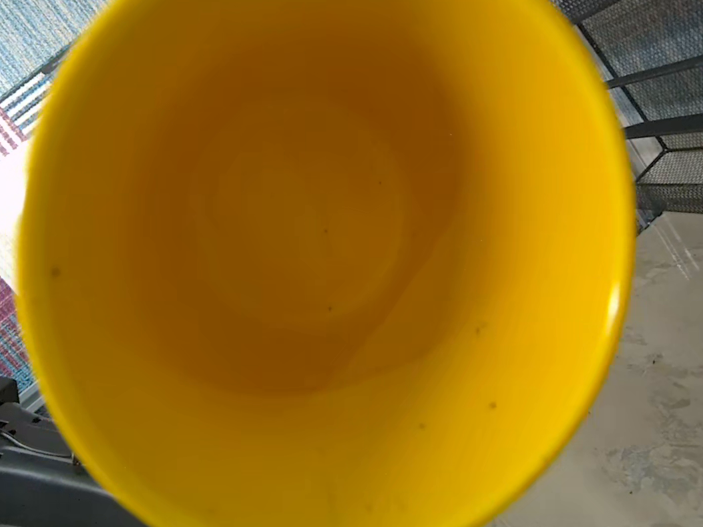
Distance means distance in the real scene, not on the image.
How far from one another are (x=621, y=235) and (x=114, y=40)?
6.8cm

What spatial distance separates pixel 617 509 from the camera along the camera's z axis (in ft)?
1.395

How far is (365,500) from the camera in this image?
6.8 centimetres

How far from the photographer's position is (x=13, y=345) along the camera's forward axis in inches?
24.77

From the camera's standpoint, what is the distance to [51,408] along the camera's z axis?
5.5 centimetres

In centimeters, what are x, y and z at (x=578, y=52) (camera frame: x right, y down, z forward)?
(2.8, -2.4, 5.4)

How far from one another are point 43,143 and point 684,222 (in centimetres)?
79.0

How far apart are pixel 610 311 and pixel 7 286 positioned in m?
0.755

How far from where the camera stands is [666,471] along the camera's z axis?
1.377 ft

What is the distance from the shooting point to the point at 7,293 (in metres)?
0.618

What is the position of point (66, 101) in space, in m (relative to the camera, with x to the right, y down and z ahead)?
(-0.035, -0.019, 0.054)

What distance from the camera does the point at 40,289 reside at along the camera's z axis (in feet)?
0.182

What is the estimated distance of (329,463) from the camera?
7.7 cm

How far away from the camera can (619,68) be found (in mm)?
634

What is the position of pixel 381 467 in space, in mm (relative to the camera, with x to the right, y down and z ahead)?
(5, 30, 73)

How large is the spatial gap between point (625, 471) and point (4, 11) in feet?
2.885
